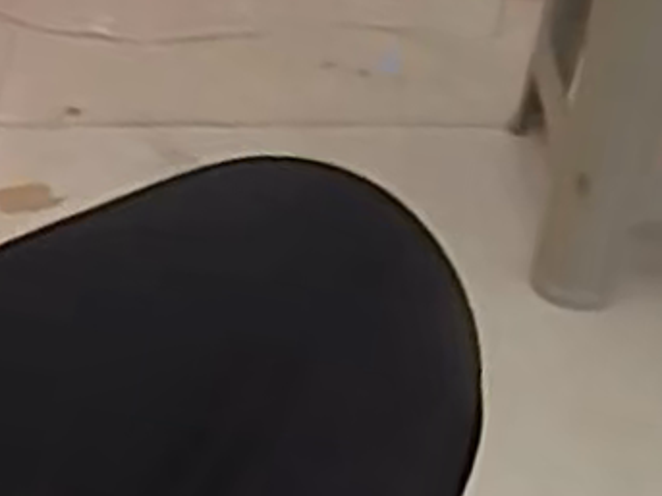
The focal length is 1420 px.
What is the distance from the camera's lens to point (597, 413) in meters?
1.075

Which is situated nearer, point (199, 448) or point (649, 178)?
point (199, 448)

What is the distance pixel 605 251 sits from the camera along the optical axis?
119.3 centimetres

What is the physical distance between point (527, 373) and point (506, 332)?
45 millimetres

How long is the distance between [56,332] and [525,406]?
690 millimetres

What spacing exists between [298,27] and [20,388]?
3.658ft

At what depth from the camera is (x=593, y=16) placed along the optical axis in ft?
3.781

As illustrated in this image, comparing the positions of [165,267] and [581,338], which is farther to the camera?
[581,338]

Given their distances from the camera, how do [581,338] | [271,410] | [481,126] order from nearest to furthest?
[271,410], [581,338], [481,126]

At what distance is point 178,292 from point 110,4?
114.8cm

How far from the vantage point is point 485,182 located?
130.4 centimetres

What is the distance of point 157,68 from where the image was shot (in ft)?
4.774

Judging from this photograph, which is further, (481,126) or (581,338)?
(481,126)

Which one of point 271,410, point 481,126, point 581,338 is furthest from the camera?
point 481,126

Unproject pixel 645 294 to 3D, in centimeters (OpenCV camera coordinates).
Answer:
(26.5, 3.9, 118.2)

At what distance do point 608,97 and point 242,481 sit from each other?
0.819m

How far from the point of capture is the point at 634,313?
1.166 m

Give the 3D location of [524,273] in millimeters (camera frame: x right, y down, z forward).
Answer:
(161, 21, 1177)

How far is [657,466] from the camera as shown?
1.033 metres

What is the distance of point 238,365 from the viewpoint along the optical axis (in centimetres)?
42.0

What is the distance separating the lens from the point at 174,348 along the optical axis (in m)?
0.421

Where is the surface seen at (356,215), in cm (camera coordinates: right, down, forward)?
(0.8, -1.0, 45.0)

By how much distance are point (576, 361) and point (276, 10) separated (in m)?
0.605
